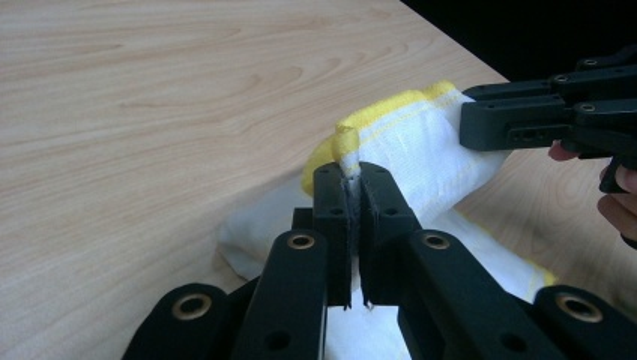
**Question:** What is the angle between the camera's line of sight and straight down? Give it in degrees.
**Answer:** 43

